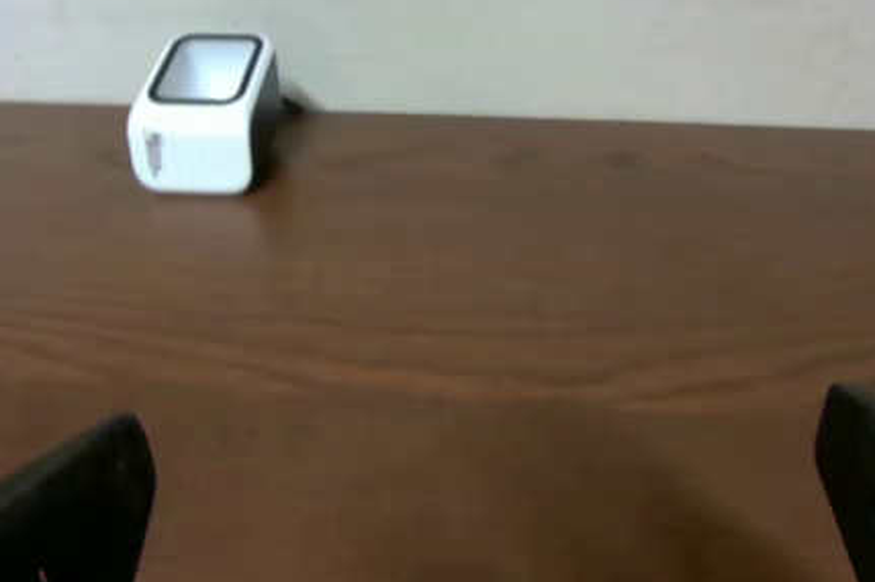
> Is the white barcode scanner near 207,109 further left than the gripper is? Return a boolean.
True
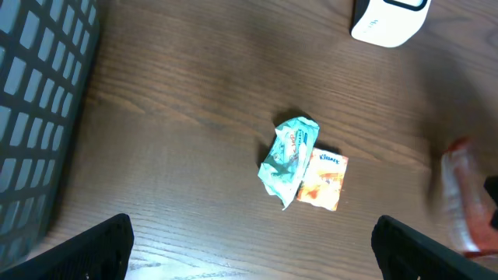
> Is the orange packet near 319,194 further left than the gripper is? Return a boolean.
False
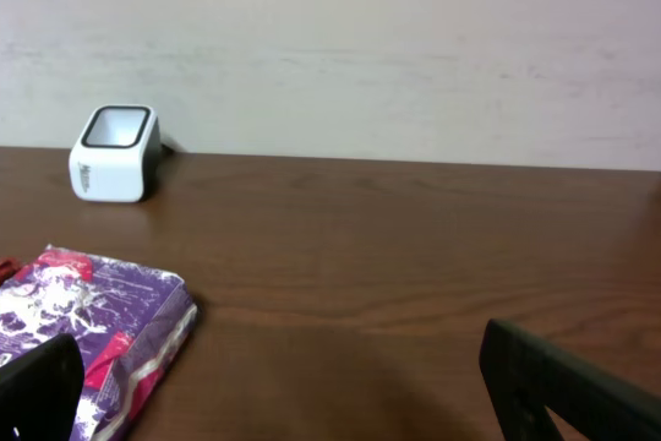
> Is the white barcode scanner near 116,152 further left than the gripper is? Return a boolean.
True
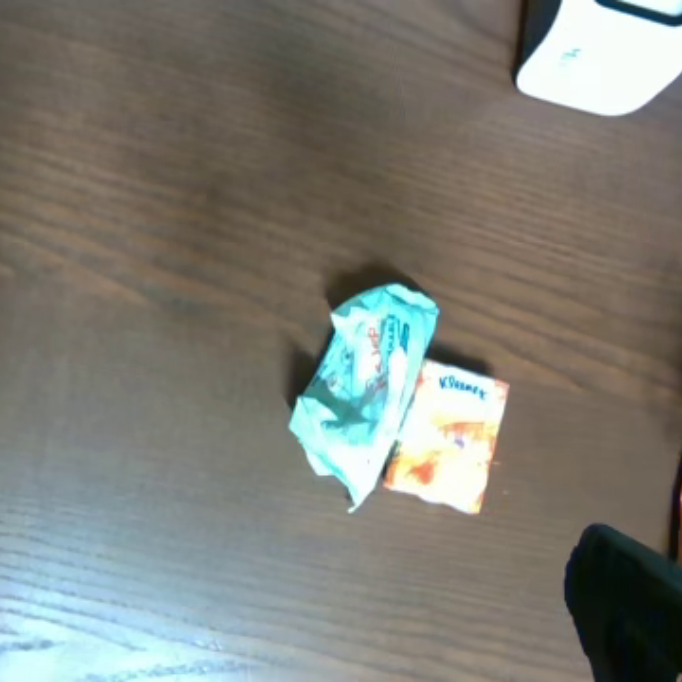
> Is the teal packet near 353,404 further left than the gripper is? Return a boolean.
False
